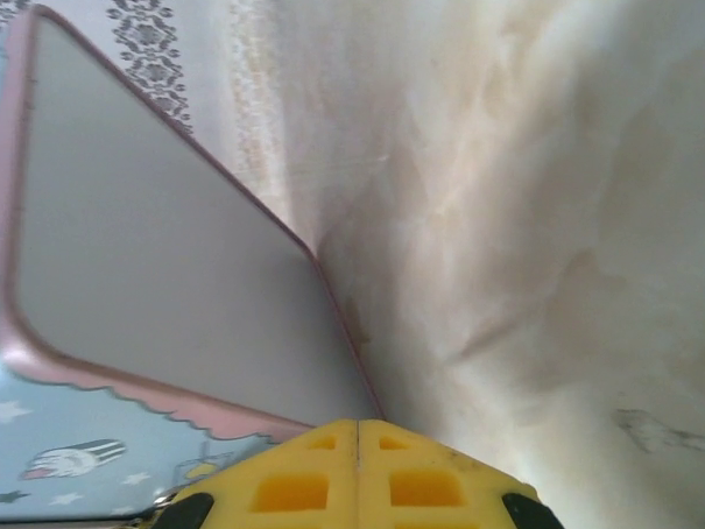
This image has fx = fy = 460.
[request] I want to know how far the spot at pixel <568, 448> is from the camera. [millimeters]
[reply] Around 92 millimeters
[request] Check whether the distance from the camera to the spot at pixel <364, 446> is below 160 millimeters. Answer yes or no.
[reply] Yes
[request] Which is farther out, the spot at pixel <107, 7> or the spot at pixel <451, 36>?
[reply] The spot at pixel <107, 7>
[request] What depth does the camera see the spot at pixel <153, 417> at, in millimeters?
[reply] Around 93 millimeters
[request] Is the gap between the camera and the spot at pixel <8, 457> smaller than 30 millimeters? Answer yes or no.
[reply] No
